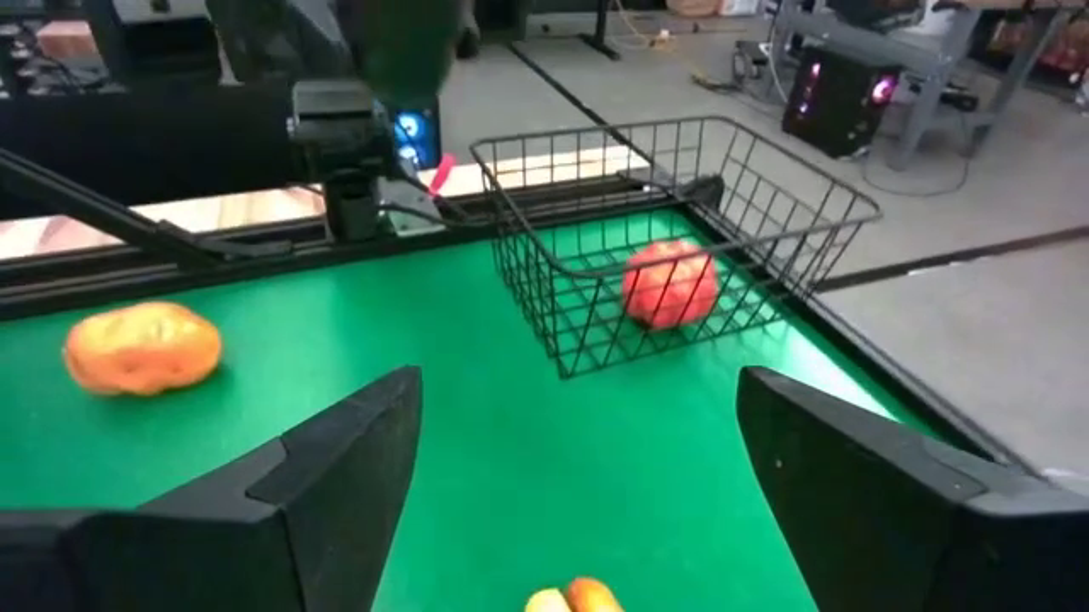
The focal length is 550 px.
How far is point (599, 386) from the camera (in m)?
0.43
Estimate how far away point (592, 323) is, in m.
0.49
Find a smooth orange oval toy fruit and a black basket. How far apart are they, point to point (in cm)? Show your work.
Smooth orange oval toy fruit: pixel (145, 347), depth ≈ 37.4 cm
Black basket: pixel (603, 189), depth ≈ 68.2 cm
Offset in the image plane ≈ 38.5 cm
Depth offset = 68.2 - 37.4 = 30.8 cm
Total distance = √(offset in the image plane² + depth offset²) = √(38.5² + 30.8²) = 49.3 cm
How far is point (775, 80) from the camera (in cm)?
361.3
